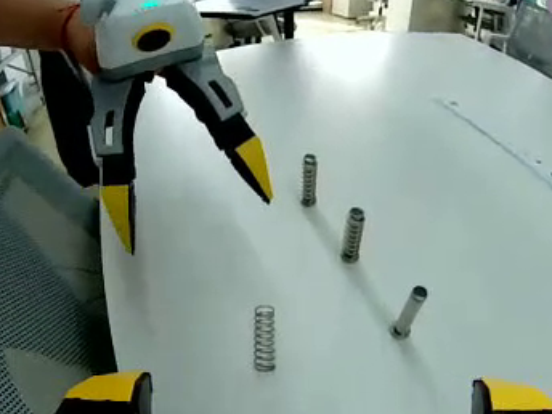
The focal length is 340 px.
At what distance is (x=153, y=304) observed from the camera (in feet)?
0.901

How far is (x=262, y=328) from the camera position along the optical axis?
9.91 inches

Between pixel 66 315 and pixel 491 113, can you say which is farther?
pixel 491 113

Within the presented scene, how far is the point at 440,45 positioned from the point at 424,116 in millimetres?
529

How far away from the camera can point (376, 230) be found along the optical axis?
32.6cm

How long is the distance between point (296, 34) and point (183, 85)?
12.249 feet

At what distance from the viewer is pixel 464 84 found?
0.618m

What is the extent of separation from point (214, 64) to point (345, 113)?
1.008 ft

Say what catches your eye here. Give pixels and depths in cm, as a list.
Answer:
- loose spring (265, 337): 24.5 cm

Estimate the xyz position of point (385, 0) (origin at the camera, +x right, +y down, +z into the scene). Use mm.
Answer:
(1362, -2701, 3658)

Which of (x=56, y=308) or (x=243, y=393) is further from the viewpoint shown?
(x=56, y=308)

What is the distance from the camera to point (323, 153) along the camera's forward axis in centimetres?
42.6

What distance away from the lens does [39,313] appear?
0.231 metres

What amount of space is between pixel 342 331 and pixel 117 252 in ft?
0.757

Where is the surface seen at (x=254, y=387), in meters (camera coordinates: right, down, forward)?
(-0.018, 0.130, 0.220)

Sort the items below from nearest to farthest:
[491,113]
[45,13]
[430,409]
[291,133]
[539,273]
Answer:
[430,409]
[45,13]
[539,273]
[291,133]
[491,113]

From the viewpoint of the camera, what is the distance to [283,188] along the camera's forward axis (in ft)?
1.239

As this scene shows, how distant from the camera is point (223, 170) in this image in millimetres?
407
